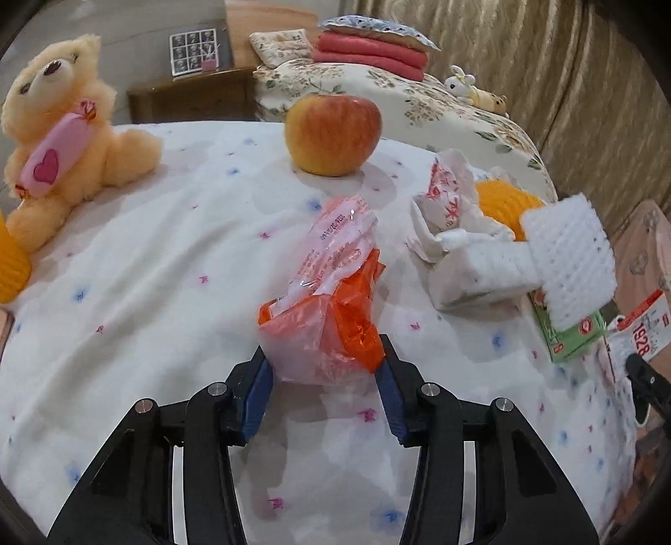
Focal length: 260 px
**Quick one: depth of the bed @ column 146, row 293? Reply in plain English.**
Looks like 5.0 inches.

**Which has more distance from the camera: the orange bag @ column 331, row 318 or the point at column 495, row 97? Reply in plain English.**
Farther: the point at column 495, row 97

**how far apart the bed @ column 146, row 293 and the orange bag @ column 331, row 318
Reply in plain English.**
I get 4.4 inches.

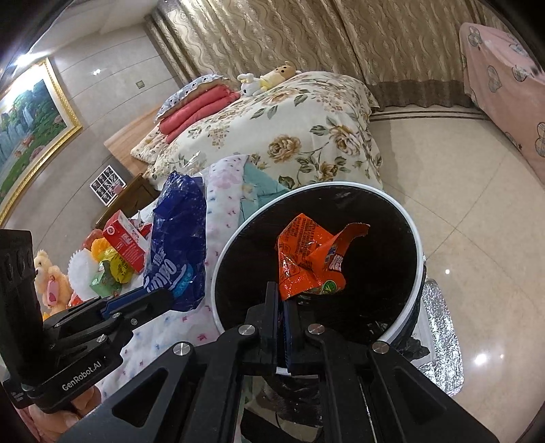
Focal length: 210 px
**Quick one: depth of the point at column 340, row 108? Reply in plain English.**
Looks like 26.5 inches.

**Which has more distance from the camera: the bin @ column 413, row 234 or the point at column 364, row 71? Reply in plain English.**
Farther: the point at column 364, row 71

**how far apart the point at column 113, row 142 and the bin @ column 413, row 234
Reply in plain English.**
I get 79.6 inches.

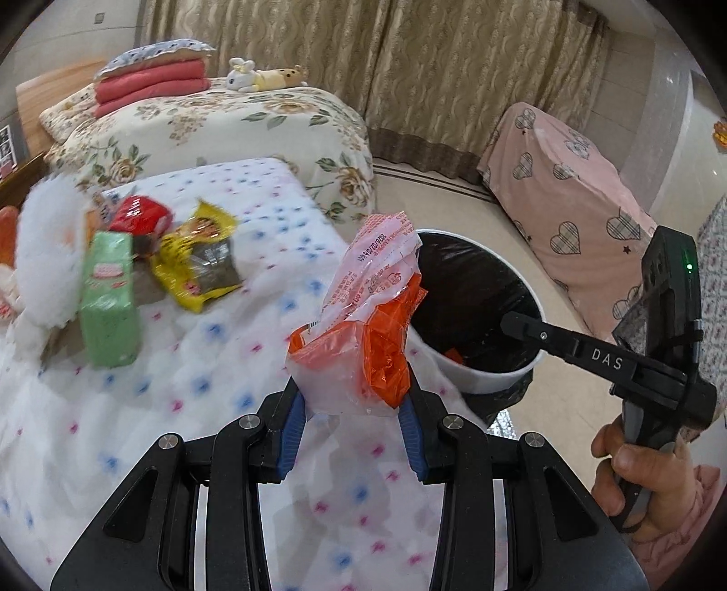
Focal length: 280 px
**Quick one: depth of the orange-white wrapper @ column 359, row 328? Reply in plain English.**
Looks like 3.8 inches.

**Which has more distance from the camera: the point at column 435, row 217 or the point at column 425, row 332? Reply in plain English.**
Farther: the point at column 435, row 217

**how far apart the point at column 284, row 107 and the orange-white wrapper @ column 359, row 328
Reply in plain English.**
I get 36.8 inches.

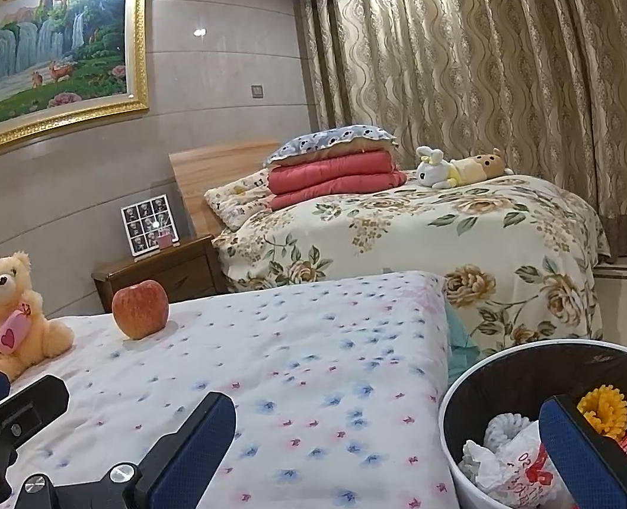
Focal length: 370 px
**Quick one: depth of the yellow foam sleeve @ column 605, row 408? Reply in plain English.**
Looks like 7.7 inches.

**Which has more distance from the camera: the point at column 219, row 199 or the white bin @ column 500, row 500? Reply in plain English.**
Farther: the point at column 219, row 199

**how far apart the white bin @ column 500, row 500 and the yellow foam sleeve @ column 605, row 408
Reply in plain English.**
I get 5.1 inches.

